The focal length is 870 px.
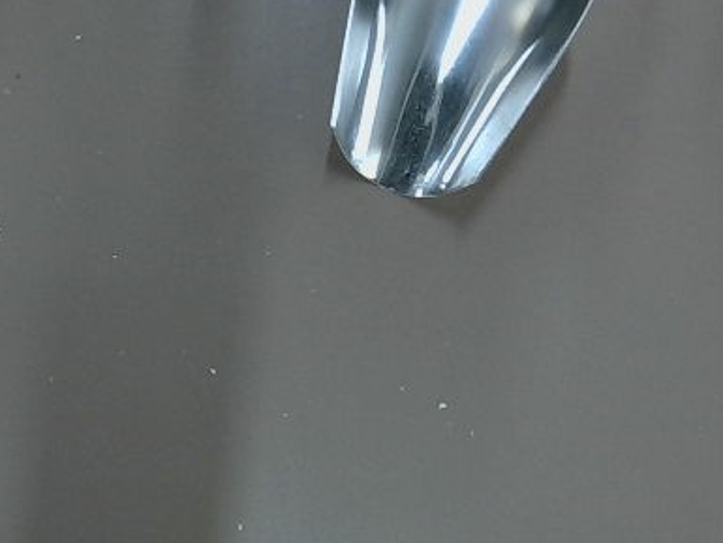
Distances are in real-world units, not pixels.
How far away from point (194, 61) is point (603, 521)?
0.274 meters

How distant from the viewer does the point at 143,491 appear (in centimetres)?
37.9

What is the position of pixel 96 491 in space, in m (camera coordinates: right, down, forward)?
(-0.117, 0.098, 0.378)

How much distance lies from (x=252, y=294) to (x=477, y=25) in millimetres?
151

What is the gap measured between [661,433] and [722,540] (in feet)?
0.170

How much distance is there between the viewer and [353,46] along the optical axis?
1.216 feet

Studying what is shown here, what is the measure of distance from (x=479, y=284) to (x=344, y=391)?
0.077 meters

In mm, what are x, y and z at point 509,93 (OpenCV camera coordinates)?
(62, -75, 370)

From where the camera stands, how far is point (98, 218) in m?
0.387

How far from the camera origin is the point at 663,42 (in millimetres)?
403

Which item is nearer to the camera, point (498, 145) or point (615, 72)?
point (498, 145)

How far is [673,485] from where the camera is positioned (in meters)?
0.388

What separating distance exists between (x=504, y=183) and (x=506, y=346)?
0.240ft

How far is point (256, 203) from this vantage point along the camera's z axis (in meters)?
0.390

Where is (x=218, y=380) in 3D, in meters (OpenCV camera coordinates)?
(-0.064, 0.049, 0.384)

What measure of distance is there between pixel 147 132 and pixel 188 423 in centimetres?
13.3

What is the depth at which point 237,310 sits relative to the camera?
38.6 centimetres

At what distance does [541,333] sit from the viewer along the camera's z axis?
0.391 meters

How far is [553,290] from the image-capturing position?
393 mm
